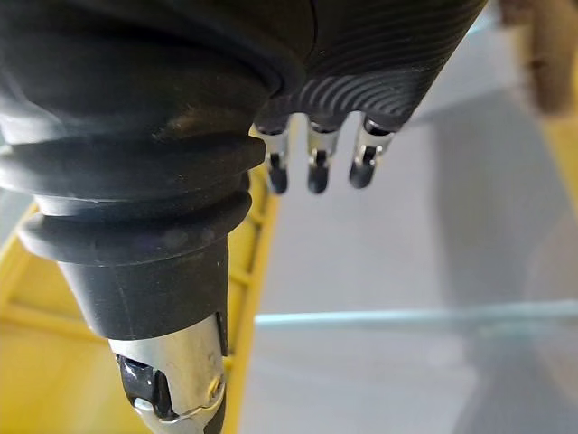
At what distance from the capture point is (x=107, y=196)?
5.0 cm

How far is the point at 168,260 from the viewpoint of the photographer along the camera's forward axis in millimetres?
64

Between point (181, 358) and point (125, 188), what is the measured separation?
0.182ft

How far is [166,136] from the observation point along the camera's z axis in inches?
1.98

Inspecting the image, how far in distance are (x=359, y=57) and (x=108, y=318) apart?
0.094 meters

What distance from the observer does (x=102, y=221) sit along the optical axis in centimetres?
5.6

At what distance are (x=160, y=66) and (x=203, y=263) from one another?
43 millimetres

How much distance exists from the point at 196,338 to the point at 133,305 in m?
0.021

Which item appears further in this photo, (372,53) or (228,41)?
(372,53)

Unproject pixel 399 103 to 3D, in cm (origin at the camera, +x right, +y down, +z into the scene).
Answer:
(4.0, -4.2, 9.3)

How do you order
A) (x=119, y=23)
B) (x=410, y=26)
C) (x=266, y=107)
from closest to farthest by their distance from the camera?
(x=119, y=23)
(x=410, y=26)
(x=266, y=107)

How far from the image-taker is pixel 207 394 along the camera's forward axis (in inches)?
3.59

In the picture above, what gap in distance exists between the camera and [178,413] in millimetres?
90

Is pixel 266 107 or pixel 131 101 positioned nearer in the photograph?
pixel 131 101

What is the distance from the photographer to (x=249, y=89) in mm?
59

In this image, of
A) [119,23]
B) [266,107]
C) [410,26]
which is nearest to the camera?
[119,23]

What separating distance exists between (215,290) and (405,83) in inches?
3.23

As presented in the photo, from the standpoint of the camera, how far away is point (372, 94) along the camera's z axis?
3.42 inches

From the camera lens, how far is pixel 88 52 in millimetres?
41

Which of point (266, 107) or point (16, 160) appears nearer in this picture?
point (16, 160)

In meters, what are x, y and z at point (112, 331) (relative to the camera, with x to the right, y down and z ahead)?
(-0.046, 0.028, 0.073)

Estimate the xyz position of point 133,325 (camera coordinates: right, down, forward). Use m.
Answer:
(-0.040, 0.026, 0.072)
